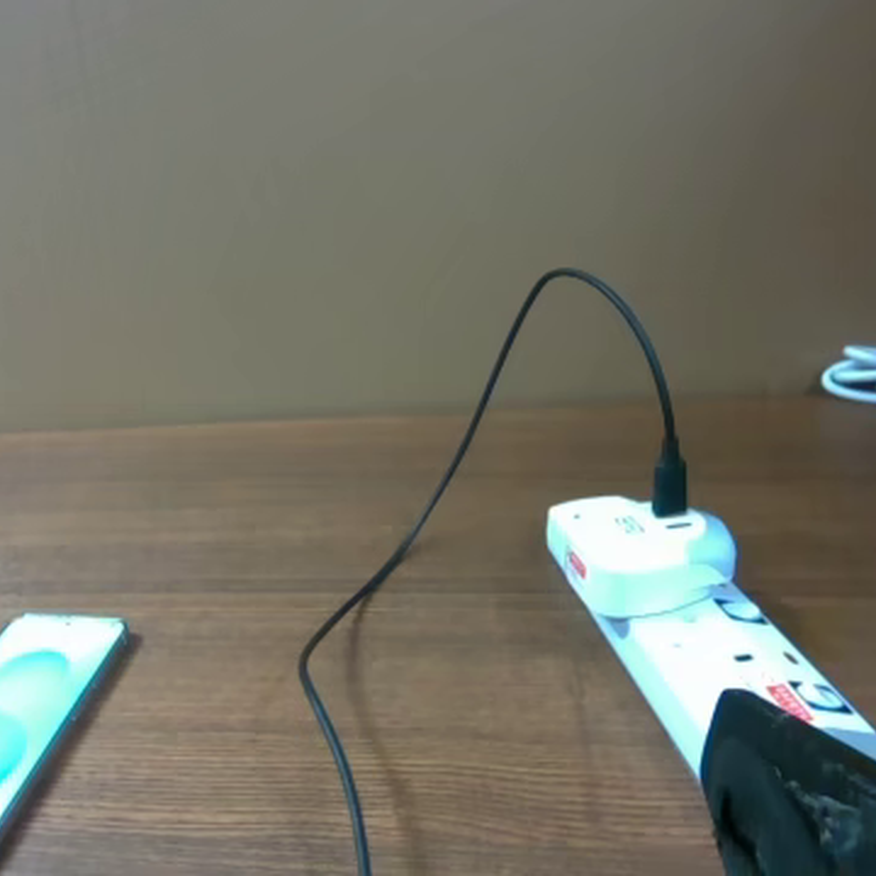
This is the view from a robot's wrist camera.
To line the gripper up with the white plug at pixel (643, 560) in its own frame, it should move 13.6cm right and 12.0cm down.
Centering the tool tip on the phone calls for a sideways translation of 14.3cm left.
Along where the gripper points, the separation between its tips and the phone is 22.4cm.
